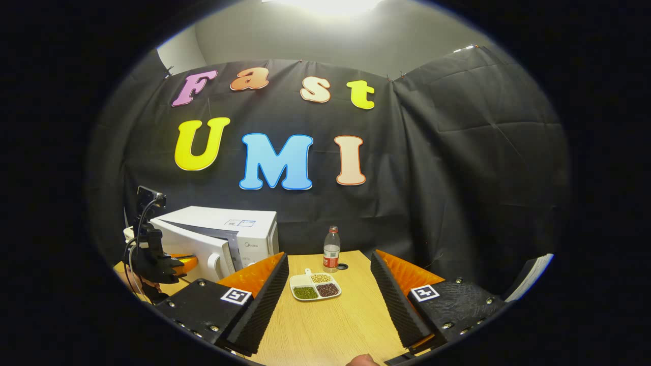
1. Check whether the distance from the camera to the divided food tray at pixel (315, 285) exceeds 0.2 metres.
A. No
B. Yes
B.
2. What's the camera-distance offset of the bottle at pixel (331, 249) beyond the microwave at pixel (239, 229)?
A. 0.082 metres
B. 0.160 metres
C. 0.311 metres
B.
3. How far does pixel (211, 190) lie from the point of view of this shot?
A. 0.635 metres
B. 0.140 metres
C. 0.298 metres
A.
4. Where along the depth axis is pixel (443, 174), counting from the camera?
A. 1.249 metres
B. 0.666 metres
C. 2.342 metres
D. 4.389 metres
B.
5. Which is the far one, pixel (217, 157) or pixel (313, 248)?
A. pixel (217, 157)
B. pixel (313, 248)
B.
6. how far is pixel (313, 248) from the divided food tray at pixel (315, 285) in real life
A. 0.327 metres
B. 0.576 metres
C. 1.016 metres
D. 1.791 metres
A.
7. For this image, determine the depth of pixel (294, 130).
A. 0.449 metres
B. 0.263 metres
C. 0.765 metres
C.
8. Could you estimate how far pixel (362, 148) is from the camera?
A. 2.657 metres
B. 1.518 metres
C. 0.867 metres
C.
